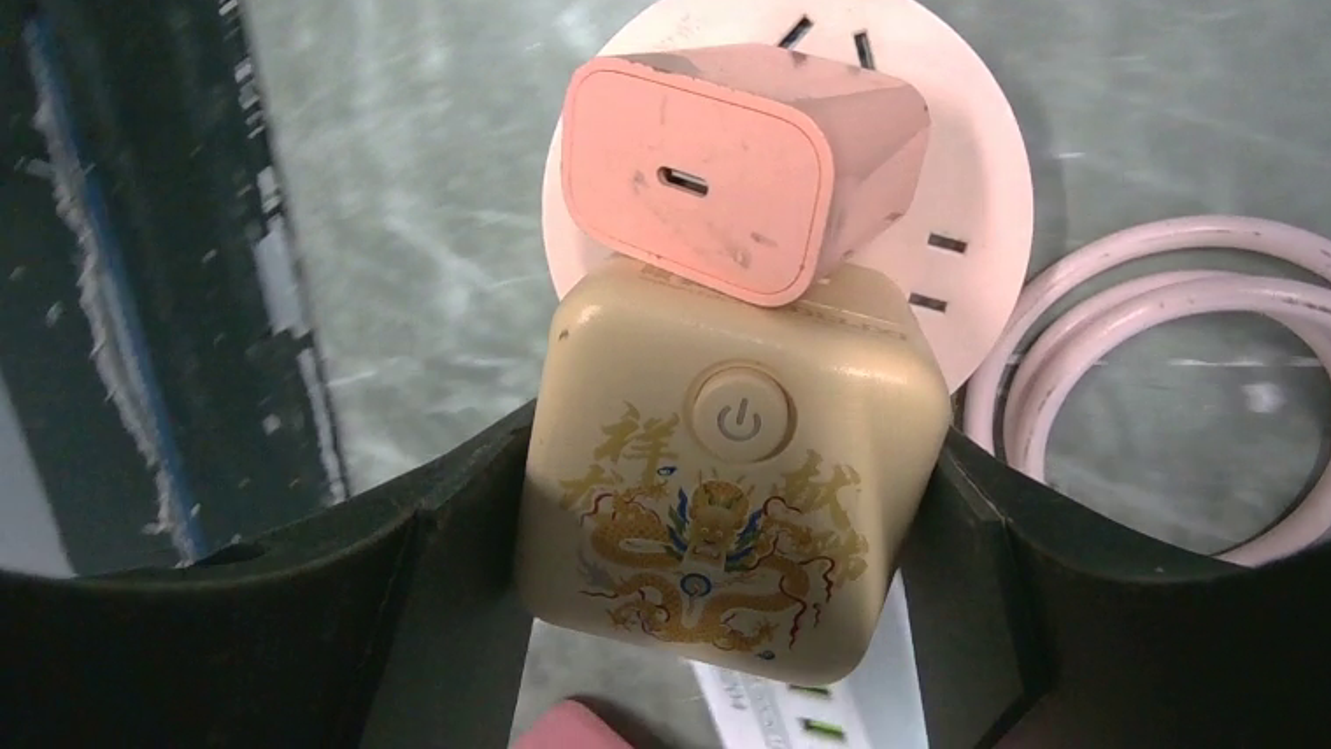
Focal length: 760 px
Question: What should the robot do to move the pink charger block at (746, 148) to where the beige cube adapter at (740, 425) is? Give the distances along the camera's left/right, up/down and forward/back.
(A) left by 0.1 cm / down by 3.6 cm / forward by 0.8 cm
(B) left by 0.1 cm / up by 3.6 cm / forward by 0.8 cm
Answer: (A) left by 0.1 cm / down by 3.6 cm / forward by 0.8 cm

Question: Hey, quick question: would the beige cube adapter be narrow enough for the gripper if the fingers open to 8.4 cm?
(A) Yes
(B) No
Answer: (A) Yes

